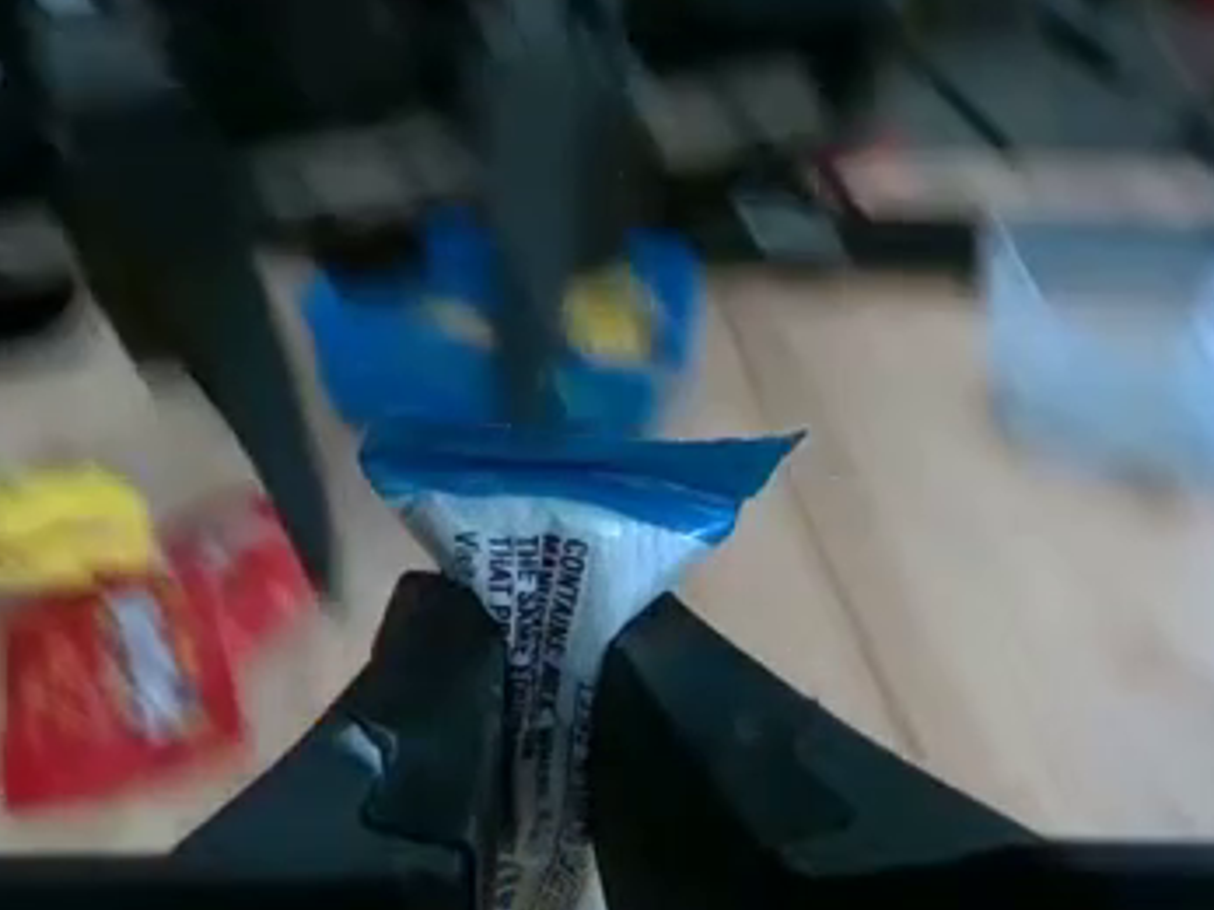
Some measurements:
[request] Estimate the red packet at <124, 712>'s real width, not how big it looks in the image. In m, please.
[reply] Roughly 0.068m
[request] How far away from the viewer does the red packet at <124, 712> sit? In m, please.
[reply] Roughly 0.340m
